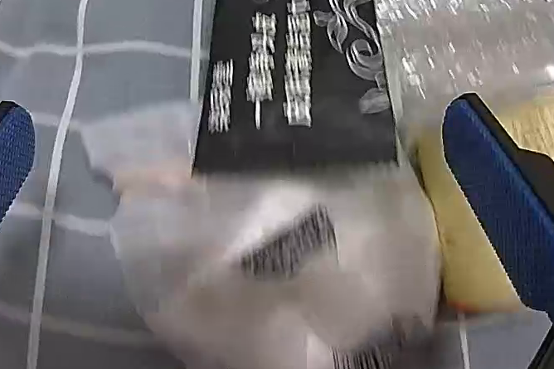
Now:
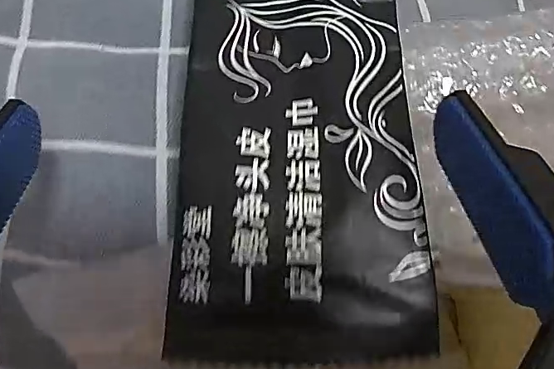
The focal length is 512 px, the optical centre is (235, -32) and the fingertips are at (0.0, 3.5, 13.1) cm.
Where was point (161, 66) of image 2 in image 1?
out of view
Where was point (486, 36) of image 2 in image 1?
out of view
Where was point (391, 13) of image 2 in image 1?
out of view
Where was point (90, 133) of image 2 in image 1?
[143, 36]
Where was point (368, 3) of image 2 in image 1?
out of view
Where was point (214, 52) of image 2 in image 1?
out of view
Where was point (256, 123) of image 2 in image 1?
[265, 11]
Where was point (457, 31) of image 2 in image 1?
out of view
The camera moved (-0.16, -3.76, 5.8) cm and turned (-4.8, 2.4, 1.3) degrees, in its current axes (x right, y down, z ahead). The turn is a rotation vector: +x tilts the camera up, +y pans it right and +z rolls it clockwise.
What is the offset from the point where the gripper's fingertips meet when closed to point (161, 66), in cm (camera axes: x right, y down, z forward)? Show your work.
Match in image 1: out of view, so can't triangulate
Depth: about 16.4 cm
Right of the camera = (x - centre x) * depth / focal length = (161 - 235) * 16.4 / 512 = -2.4 cm
Down from the camera = (y - centre y) * depth / focal length = (66 - (-32)) * 16.4 / 512 = 3.1 cm
From the fingertips = (right, down, depth) - fingertips = (-2.4, 3.1, 16.4) - (0.0, 3.5, 13.1) = (-2.4, -0.4, 3.3) cm
Between the fingers? no
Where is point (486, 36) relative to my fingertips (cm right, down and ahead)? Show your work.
Match in image 1: out of view, so can't triangulate
Depth: about 13.9 cm
Right of the camera: about 7.5 cm
Down from the camera: about 2.0 cm
From the fingertips = (right, down, depth) - fingertips = (7.5, 2.0, 13.9) - (0.0, 3.5, 13.1) = (7.5, -1.5, 0.8) cm
Between the fingers? no
